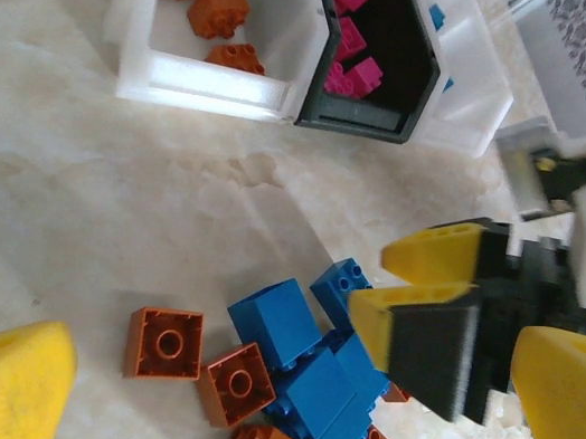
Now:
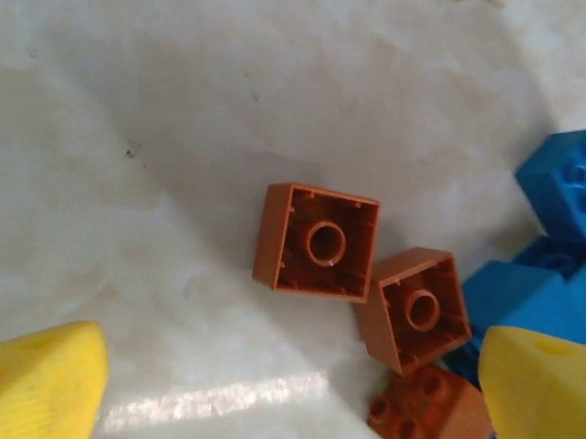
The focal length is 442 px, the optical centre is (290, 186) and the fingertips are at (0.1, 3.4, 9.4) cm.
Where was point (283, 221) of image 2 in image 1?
[140, 332]
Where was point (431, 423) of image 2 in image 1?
out of view
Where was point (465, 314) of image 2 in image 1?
[270, 384]
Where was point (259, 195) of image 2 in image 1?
[125, 321]
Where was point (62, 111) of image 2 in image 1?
out of view
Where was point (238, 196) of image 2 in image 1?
[111, 322]
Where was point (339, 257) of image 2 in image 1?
[179, 352]
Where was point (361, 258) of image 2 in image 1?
[194, 351]
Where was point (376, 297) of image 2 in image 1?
[206, 376]
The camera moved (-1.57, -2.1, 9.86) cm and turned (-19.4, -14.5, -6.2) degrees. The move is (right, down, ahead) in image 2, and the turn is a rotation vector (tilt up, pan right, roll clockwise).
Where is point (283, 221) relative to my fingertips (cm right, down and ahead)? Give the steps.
In image 1: (140, 332)
Lens distortion: small
Without the rotation = (140, 332) rotated by (19.4, 14.5, 6.2) degrees = (256, 164)
Disparity in y = 164 - 221 = -57 px
Pixels from centre = 164 - 186 = -22 px
Depth = (focal length × move down - pixels from centre × move ahead) / disparity = (442 × (-2.1) - (-22) × 9.86) / (-57) = (-928.2 - (-216.92)) / (-57) = -711.28 / (-57) = 12.5 cm
Right of the camera = (x - centre x) × depth / focal length = (283 - 290) × 12.5 / 442 = -0.2 cm
Down from the camera = (y - centre y) × depth / focal length = (221 - 186) × 12.5 / 442 = 1.0 cm
Offset = (right, down, depth) - fingertips = (-0.2, 1.0, 12.5) - (0.1, 3.4, 9.4) = (-0.3, -2.4, 3.1) cm
Between the fingers? no
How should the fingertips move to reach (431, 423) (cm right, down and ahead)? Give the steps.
In image 1: out of view, so can't triangulate
Depth ≈ 14.0 cm
Right of the camera = (x - centre x) × depth / focal length = (431 - 290) × 14.0 / 442 = 4.5 cm
Down from the camera = (y - centre y) × depth / focal length = (423 - 186) × 14.0 / 442 = 7.5 cm
Offset = (right, down, depth) - fingertips = (4.5, 7.5, 14.0) - (0.1, 3.4, 9.4) = (4.4, 4.1, 4.6) cm
Between the fingers? no
